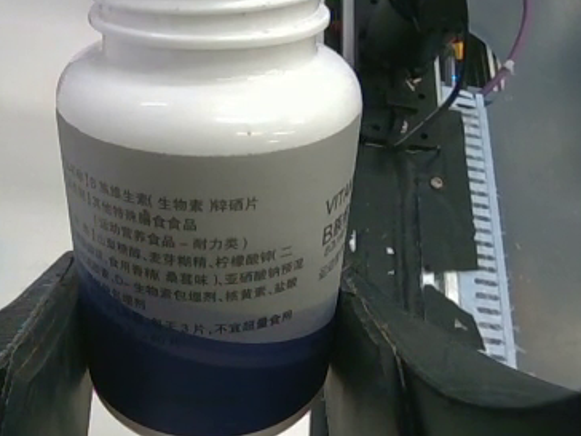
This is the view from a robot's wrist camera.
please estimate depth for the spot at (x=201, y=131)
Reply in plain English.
Seen from the camera, the spot at (x=201, y=131) lies at a depth of 8.3 cm.

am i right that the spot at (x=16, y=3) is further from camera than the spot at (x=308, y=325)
Yes.

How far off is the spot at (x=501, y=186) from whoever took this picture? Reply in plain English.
The scene depth at the spot at (x=501, y=186) is 52.6 cm.

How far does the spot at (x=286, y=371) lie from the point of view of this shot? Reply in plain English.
The distance between the lens and the spot at (x=286, y=371) is 11.1 cm.

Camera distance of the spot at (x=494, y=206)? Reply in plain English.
The spot at (x=494, y=206) is at a depth of 51.4 cm.

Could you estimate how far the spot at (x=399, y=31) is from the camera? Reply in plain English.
The photo places the spot at (x=399, y=31) at a depth of 50.1 cm.

